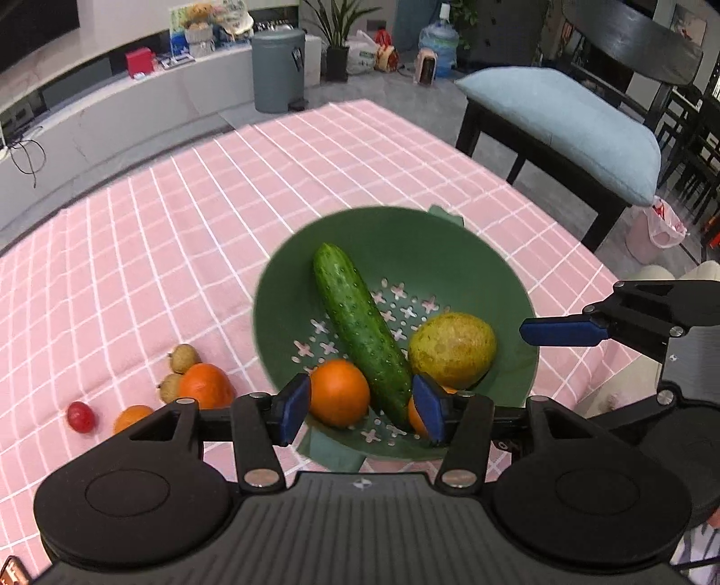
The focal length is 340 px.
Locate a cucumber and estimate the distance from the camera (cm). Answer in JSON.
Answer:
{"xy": [360, 329], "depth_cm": 23.6}

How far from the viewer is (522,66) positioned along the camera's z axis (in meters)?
2.33

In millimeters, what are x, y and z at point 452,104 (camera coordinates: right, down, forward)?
(518, -1122, 1648)

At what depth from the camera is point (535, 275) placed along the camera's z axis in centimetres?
35.0

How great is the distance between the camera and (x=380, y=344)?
0.766 ft

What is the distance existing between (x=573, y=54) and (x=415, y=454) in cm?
103.5

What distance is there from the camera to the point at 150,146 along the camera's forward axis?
3.898 feet

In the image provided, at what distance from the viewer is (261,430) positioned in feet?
0.27

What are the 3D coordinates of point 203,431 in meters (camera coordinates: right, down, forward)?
(-0.047, 0.040, 0.087)

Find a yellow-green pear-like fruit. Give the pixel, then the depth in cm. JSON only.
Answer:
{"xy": [452, 349], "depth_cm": 22.1}

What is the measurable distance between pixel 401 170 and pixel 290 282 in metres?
0.28

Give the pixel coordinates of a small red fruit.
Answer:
(81, 416)

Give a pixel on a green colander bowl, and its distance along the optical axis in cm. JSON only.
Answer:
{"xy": [450, 252], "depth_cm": 27.6}

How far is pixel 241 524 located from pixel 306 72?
75.73 inches

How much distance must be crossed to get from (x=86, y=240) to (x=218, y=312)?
0.813 ft

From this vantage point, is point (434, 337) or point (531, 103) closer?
point (434, 337)

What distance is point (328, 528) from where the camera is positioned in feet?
0.14

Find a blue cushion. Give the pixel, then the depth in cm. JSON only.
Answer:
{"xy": [563, 122], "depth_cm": 45.2}

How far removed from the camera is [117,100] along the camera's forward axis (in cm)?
95.3

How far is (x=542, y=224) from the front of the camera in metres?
0.41

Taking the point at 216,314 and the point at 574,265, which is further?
the point at 574,265

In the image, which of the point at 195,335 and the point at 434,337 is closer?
the point at 434,337
